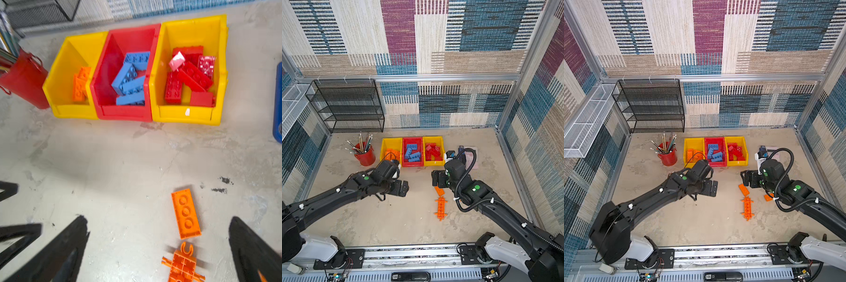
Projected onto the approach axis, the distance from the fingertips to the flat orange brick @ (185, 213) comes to 4 in.
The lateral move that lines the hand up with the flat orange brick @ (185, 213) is 2 in right.
